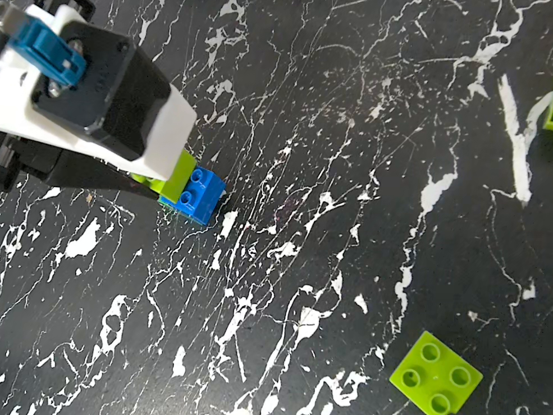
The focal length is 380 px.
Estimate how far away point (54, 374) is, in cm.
31.3
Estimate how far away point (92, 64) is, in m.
0.119
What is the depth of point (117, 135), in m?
0.121
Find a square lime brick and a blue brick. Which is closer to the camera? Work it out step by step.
Square lime brick: pixel (437, 379), depth ≈ 19.0 cm
Blue brick: pixel (197, 204), depth ≈ 25.9 cm
Depths: 19.0 < 25.9
Closer to the camera: square lime brick
